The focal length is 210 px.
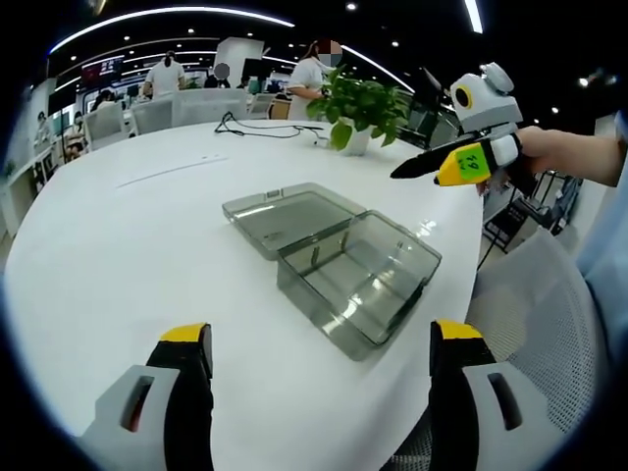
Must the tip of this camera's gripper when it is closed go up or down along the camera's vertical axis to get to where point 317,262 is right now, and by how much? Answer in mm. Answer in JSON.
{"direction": "up", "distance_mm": 26}

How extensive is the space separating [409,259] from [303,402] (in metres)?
0.21

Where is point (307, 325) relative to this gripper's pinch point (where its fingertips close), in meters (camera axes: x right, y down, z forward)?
(-0.014, 0.023, 0.058)

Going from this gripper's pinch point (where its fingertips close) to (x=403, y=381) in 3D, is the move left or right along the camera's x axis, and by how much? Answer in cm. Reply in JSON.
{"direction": "right", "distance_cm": 7.2}

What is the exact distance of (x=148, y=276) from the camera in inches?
6.41

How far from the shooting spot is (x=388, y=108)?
1.797 feet

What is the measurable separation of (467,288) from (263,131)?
844 mm

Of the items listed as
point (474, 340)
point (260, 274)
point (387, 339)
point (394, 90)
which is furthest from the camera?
point (394, 90)

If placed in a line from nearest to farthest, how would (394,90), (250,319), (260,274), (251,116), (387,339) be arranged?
(387,339)
(250,319)
(260,274)
(394,90)
(251,116)

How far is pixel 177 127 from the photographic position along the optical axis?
0.75 m

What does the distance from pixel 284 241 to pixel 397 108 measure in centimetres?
62.1

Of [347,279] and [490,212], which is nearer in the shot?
[347,279]

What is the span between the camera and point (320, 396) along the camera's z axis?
0.12m

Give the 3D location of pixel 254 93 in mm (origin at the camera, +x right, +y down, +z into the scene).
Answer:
(-1125, -2442, 2878)

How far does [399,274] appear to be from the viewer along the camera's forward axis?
0.819 ft

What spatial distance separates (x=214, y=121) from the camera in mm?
893

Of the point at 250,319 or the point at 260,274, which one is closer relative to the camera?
the point at 250,319

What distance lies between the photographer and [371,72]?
160.83 inches

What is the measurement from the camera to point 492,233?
2.18 meters

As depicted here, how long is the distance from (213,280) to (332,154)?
1.829 ft

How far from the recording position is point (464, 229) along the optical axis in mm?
422

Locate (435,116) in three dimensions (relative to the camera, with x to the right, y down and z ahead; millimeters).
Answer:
(1134, -1153, 1556)

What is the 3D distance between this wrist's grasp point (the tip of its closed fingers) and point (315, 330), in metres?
0.06

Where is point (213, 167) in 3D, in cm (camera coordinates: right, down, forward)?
(-23.4, -14.7, 39.8)

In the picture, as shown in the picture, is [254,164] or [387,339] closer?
[387,339]

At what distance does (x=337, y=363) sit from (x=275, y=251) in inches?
4.41

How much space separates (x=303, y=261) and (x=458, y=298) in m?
0.22
